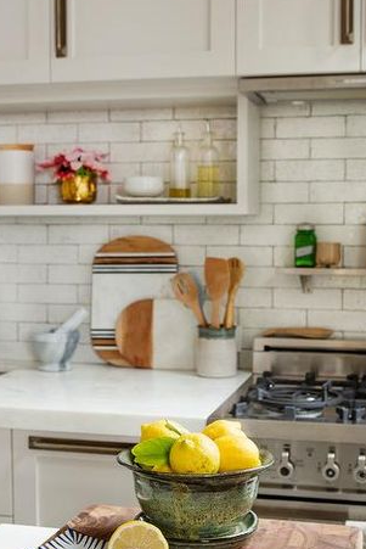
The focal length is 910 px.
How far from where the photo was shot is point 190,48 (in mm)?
2764

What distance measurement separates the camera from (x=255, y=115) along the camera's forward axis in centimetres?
302

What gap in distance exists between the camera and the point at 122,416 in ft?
8.10

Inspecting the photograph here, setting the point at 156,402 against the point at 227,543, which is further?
the point at 156,402

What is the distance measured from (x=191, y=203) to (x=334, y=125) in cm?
56

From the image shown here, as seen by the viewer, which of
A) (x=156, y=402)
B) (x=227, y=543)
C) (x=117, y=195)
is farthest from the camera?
(x=117, y=195)

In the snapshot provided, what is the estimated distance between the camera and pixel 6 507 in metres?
2.57

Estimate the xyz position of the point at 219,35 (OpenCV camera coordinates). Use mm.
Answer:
(109, -714, 2726)

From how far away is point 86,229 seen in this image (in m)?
3.30

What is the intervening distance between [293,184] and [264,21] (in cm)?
62

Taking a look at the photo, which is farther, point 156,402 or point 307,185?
point 307,185

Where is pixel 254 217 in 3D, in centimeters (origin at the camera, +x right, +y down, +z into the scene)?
(25, -20, 314)

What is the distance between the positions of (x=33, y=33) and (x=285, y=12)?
808mm

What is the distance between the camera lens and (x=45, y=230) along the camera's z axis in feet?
11.0

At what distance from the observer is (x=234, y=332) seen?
2.99 m

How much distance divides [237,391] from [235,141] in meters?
0.88

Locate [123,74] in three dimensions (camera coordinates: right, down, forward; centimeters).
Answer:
(-18, -62, 282)

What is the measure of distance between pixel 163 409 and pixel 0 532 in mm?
964

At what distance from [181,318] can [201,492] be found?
6.35 feet

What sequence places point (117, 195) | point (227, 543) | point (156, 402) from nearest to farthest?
point (227, 543), point (156, 402), point (117, 195)

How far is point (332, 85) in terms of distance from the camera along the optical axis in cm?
266

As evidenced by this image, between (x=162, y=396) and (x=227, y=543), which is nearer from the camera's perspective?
(x=227, y=543)

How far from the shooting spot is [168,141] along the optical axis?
3.21 meters
